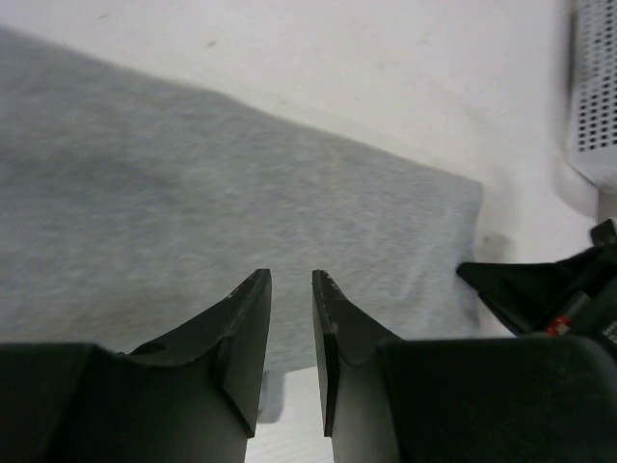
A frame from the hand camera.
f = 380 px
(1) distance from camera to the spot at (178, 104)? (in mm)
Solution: Looks like 203 millimetres.
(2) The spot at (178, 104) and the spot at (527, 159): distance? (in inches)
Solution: About 17.4 inches apart.
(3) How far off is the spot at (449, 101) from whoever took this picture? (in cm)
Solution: Approximately 36.3 centimetres.
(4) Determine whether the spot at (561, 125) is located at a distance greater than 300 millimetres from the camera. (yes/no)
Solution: Yes
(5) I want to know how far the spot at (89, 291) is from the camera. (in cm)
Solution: About 17.7 centimetres from the camera.
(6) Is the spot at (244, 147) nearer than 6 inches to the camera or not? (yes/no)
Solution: No
